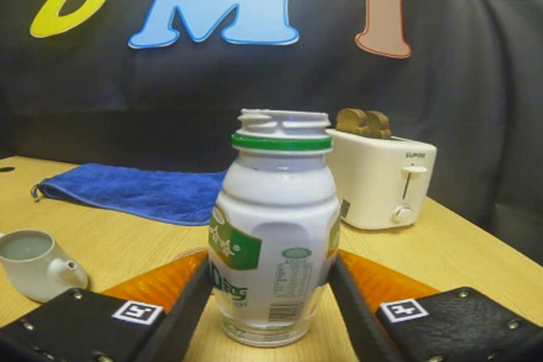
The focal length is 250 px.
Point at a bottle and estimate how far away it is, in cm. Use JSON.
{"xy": [273, 226], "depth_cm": 9.4}
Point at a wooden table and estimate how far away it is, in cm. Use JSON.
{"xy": [449, 251], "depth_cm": 23.8}
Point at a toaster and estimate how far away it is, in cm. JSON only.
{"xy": [380, 181], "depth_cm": 28.2}
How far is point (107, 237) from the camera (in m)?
0.251
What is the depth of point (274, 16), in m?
0.385
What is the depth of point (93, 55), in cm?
41.7
